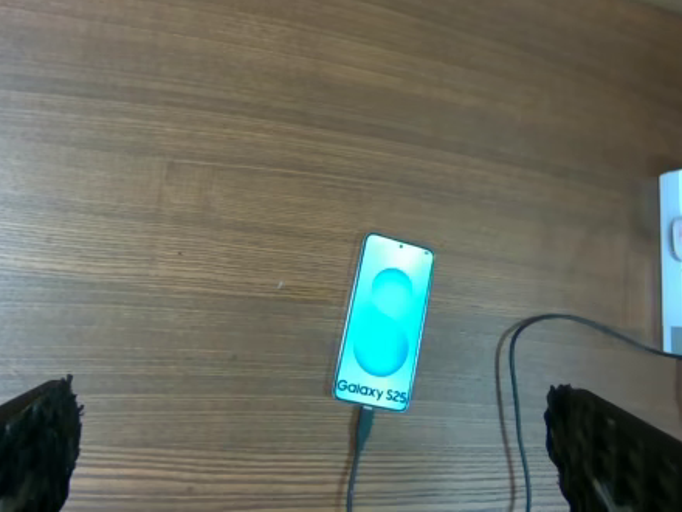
1. gripper to the phone near [392, 284]: go left or go right? Use a full sentence.
Relative to my fingers, the phone near [392, 284] is on my right.
2. What's the z-distance of the phone near [392, 284] from the camera in mm? Use a full sentence.
From the lens, the phone near [392, 284] is about 447 millimeters away.
